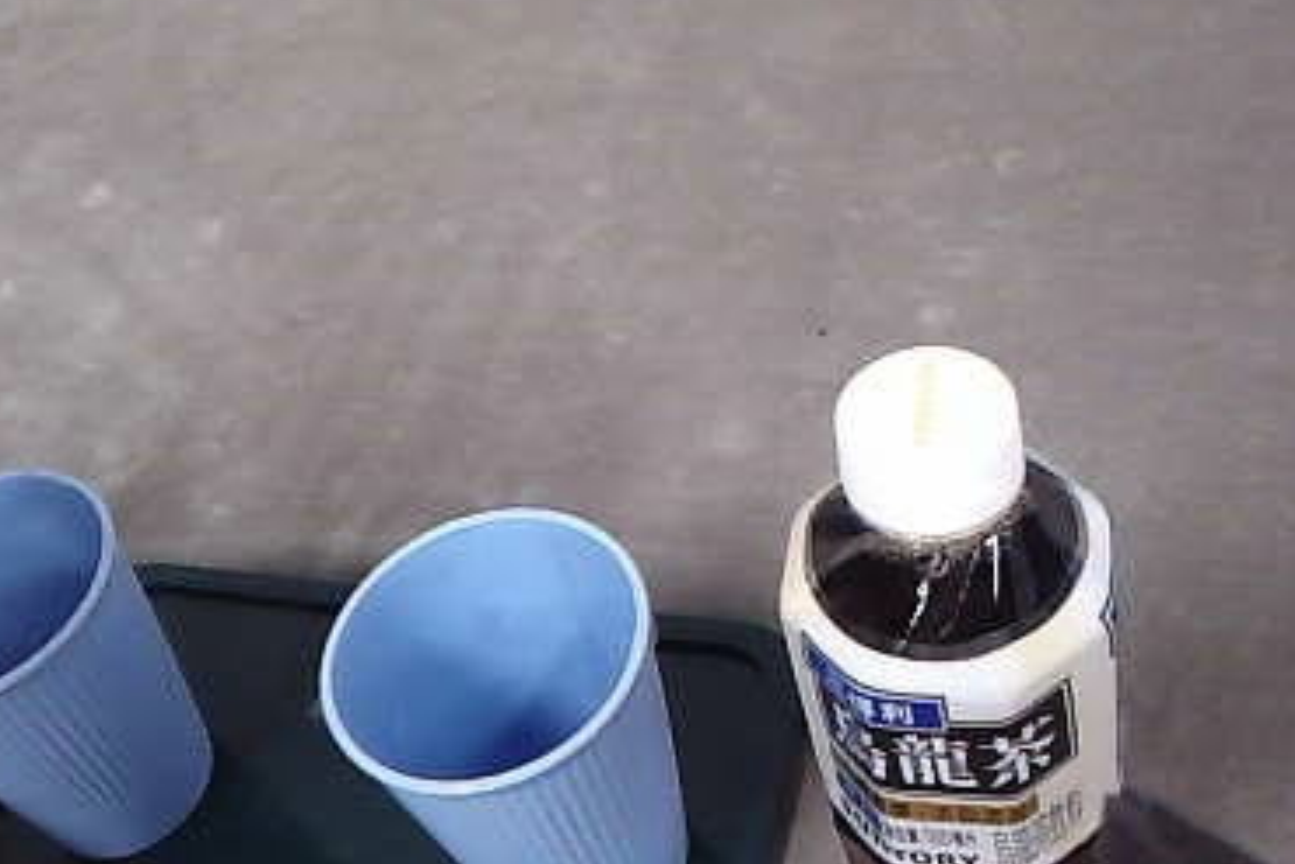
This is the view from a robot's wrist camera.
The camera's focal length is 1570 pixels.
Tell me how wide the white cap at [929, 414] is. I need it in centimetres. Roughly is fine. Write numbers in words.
Three centimetres

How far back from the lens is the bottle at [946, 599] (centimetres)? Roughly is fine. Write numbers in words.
Twenty-seven centimetres

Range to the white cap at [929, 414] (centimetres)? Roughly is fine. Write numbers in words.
Twenty-six centimetres

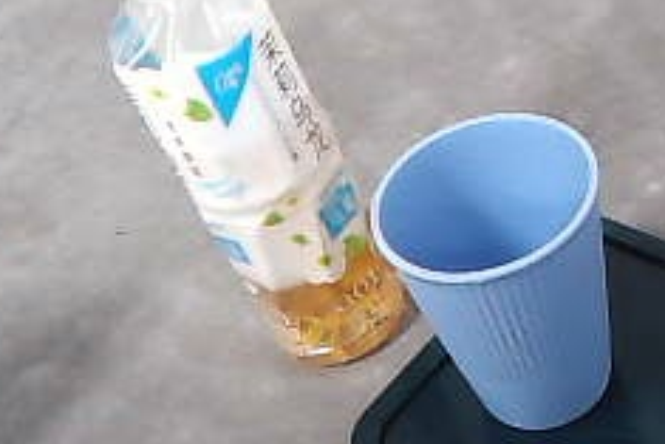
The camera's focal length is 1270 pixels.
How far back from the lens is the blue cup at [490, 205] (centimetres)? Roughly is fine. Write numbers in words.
Forty-nine centimetres

